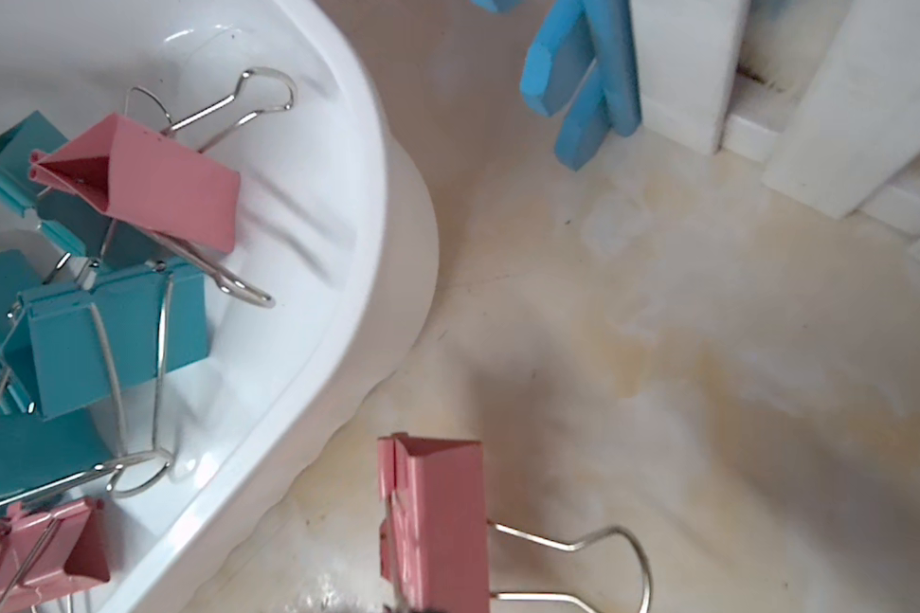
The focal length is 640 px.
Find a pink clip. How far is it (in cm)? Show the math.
Pixel: (162, 188)
Edges: (67, 143), (235, 222)
Size in the image = √((235 − 67)² + (222 − 143)²) = 186 px
True size ≈ 5.1 cm
Depth = focal length × true size / size in the image = 640 × 5.1 / 186 = 17.5 cm
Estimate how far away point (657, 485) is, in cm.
15.5
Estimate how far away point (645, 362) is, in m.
0.159
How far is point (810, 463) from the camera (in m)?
0.143
